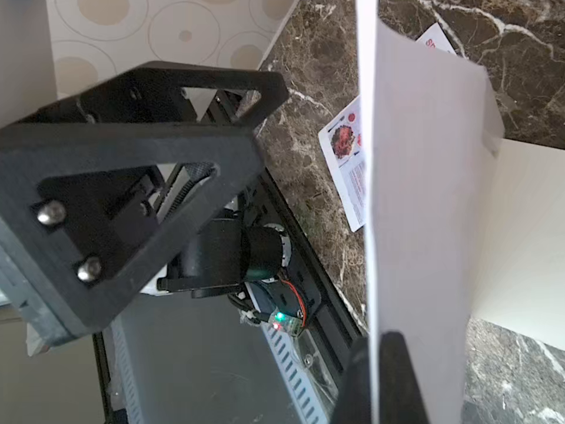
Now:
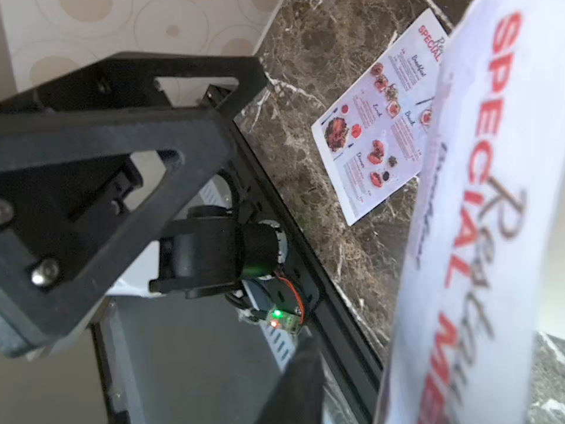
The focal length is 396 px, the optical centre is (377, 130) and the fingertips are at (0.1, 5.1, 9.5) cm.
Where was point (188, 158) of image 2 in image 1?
[223, 171]
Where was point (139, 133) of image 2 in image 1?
[181, 146]
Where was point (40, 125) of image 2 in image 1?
[94, 136]
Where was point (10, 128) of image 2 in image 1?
[68, 137]
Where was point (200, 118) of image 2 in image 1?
[237, 135]
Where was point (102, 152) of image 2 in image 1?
[148, 162]
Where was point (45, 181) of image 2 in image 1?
[89, 185]
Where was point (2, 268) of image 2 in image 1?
[53, 264]
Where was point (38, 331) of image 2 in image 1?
[80, 323]
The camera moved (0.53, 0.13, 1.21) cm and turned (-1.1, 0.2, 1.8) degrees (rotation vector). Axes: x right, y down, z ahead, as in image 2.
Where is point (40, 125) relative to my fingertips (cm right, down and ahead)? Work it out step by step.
Same point in image 1: (94, 136)
Lens distortion: small
With the camera's turn undone = (94, 136) rotated by (1.1, -0.2, -1.8) degrees = (92, 137)
Parallax in x = 92 - 40 = 52 px
Pixels from centre = 92 - 377 = -285 px
Depth = (focal length * move right - pixels from centre * move ahead) / parallax = (396 * 0.53 - (-285) * 1.21) / 52 = (209.88 - (-344.85)) / 52 = 554.73 / 52 = 10.7 cm
Right of the camera = (x - centre x) * depth / focal length = (40 - 377) * 10.7 / 396 = -9.1 cm
Down from the camera = (y - centre y) * depth / focal length = (125 - 130) * 10.7 / 396 = -0.1 cm
From the fingertips = (right, down, depth) - fingertips = (-9.1, -0.1, 10.7) - (0.1, 5.1, 9.5) = (-9.2, -5.2, 1.2) cm
Between the fingers? no
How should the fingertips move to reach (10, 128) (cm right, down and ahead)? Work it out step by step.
Same point in image 1: (68, 137)
Lens distortion: small
With the camera's turn undone = (68, 137) rotated by (1.1, -0.2, -1.8) degrees = (66, 139)
Parallax in x = 66 - 10 = 56 px
Pixels from centre = 66 - 377 = -311 px
Depth = (focal length * move right - pixels from centre * move ahead) / parallax = (396 * 0.53 - (-311) * 1.21) / 56 = (209.88 - (-376.31)) / 56 = 586.19 / 56 = 10.5 cm
Right of the camera = (x - centre x) * depth / focal length = (10 - 377) * 10.5 / 396 = -9.7 cm
Down from the camera = (y - centre y) * depth / focal length = (128 - 130) * 10.5 / 396 = -0.1 cm
From the fingertips = (right, down, depth) - fingertips = (-9.7, -0.1, 10.5) - (0.1, 5.1, 9.5) = (-9.8, -5.2, 1.0) cm
Between the fingers? no
